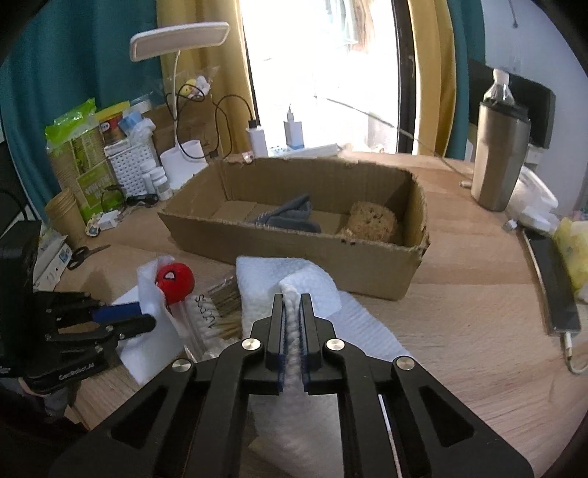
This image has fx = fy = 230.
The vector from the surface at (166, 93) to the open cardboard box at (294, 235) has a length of 0.645 metres.
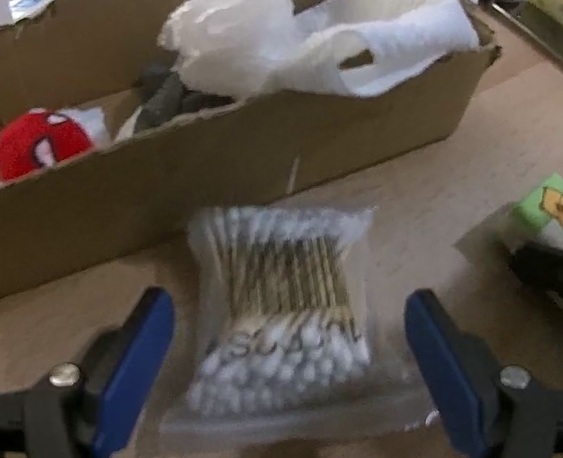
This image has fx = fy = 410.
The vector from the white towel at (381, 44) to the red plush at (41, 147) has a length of 0.127 metres.
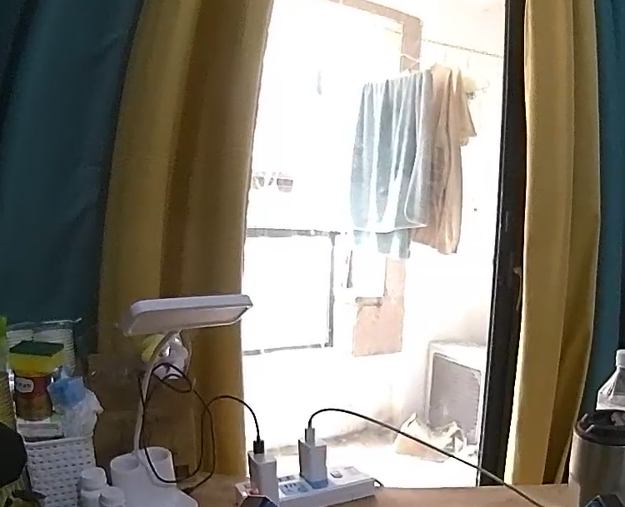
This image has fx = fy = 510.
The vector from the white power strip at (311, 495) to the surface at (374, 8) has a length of 1.932 metres.
